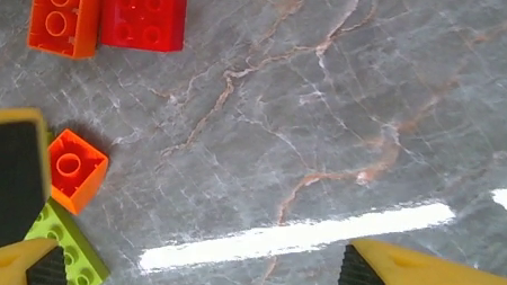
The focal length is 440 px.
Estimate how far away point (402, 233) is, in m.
0.212
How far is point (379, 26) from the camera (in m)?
0.204
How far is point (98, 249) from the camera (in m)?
0.270
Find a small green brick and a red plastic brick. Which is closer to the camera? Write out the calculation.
Small green brick: at (87, 272), depth ≈ 26.4 cm
Red plastic brick: at (142, 17), depth ≈ 22.1 cm
Compare the depths: 22.1 < 26.4
Answer: red plastic brick
